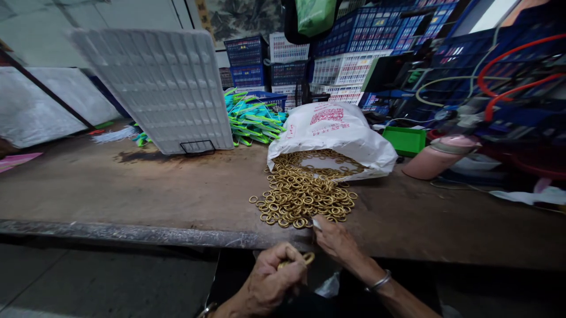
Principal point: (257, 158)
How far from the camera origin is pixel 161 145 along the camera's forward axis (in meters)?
0.670

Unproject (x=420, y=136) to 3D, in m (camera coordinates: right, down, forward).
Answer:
(0.783, -0.141, 0.662)

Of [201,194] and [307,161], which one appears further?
[307,161]

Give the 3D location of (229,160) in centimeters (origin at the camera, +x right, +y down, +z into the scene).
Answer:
(-13.7, 1.2, 66.0)

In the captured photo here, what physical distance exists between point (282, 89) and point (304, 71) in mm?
458

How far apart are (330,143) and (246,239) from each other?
1.357 ft

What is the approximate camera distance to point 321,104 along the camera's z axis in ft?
2.494

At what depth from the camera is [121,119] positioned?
142.5 centimetres

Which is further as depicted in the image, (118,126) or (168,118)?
(118,126)

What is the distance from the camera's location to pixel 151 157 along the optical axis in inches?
29.10

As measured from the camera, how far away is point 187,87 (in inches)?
19.47

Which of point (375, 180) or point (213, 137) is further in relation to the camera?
point (213, 137)

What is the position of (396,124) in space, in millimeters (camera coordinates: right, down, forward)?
(826, -266, 814)

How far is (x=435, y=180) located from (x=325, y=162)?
34.4 centimetres

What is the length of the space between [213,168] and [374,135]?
0.629 meters

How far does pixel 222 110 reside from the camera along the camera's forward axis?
581 millimetres

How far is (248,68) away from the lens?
2346 mm

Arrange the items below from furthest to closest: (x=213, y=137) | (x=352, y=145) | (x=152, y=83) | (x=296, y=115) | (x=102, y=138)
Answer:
(x=102, y=138), (x=296, y=115), (x=213, y=137), (x=152, y=83), (x=352, y=145)

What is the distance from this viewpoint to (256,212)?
15.69 inches

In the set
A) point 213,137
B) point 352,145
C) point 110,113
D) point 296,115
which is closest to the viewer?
point 352,145

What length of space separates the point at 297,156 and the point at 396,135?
1.721 feet

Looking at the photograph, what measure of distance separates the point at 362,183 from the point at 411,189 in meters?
0.140

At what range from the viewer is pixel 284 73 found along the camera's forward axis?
7.448 feet
